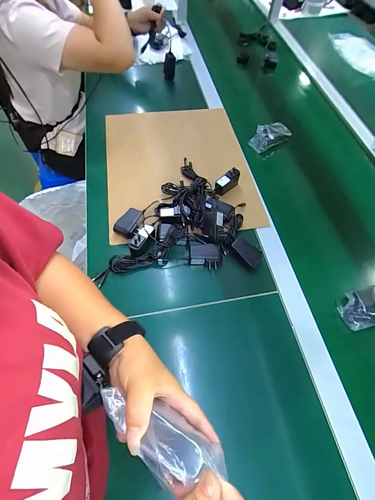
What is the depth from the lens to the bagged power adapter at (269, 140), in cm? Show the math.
Opposite edges: (248, 145), (285, 125)
True span parallel to the image plane ≈ 12.6 cm
Span in the image = √((285 - 248)² + (145 - 125)²) = 42 px
Focal length ≈ 270 px
Distance = focal length · true span / span in the image = 270 · 12.6 / 42 = 81.0 cm
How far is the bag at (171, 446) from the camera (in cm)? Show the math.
Opposite edges: (107, 387), (225, 480)
True span parallel to the image plane ≈ 13.3 cm
Span in the image = √((225 - 107)² + (480 - 387)²) = 150 px
Distance = focal length · true span / span in the image = 270 · 13.3 / 150 = 23.9 cm
